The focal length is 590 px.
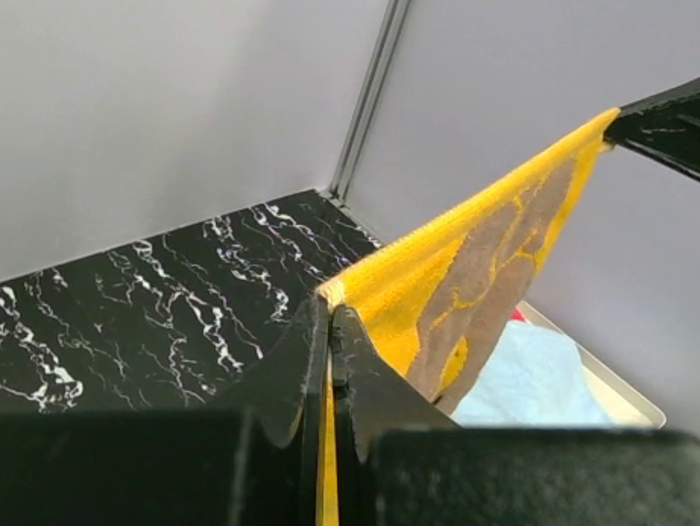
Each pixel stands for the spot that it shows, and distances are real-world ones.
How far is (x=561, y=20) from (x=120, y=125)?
61.9cm

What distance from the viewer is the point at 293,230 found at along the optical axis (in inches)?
40.96

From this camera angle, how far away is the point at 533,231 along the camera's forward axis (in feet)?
0.959

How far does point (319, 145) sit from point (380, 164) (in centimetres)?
12.2

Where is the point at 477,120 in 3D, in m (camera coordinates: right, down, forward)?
(0.206, -0.231, 0.955)

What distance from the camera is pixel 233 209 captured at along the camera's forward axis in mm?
1029

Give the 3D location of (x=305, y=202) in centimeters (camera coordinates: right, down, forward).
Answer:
(-8.4, -11.4, 111.2)

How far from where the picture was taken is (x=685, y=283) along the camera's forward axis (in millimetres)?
818

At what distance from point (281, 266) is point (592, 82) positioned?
536 mm

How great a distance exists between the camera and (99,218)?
83.1 centimetres

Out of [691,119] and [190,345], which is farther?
[190,345]

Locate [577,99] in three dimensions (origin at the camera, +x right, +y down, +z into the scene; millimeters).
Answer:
(325, -234, 839)

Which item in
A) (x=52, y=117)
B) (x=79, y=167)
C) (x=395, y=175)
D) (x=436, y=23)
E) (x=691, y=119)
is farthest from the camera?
(x=395, y=175)

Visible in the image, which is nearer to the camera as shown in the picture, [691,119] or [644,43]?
[691,119]

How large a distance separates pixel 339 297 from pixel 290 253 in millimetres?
843

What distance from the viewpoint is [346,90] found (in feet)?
3.427

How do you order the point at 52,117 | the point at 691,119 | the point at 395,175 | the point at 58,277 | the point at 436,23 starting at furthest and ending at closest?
the point at 395,175
the point at 436,23
the point at 58,277
the point at 52,117
the point at 691,119

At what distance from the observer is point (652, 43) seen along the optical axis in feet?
2.466

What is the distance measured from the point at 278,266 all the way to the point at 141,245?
0.214m

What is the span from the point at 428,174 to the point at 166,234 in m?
0.463

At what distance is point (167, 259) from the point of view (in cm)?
89.6

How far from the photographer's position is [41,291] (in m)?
0.783

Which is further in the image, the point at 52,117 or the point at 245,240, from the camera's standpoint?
the point at 245,240
